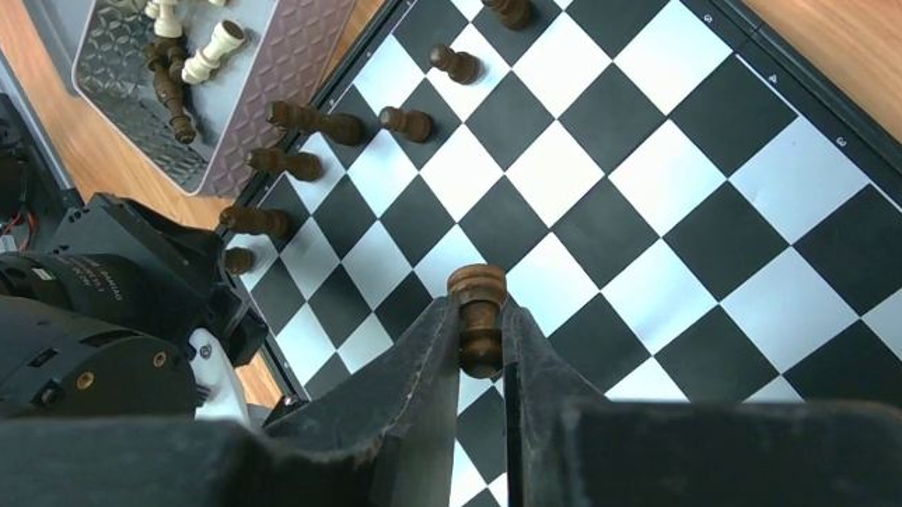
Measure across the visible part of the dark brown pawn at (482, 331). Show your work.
Physical span ≈ 2.9 cm
Edges: (474, 265), (489, 378)
Span in pixels = √((489 − 474)² + (378 − 265)²) = 114 px
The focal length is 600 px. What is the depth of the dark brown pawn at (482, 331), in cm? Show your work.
Depth = focal length × physical span ÷ span in pixels = 600 × 2.9 ÷ 114 = 15.3 cm
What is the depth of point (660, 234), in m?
0.254
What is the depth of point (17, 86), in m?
0.557
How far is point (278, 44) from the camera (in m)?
0.336
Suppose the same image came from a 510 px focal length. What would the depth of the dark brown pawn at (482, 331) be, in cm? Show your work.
Depth = focal length × physical span ÷ span in pixels = 510 × 2.9 ÷ 114 = 13.0 cm
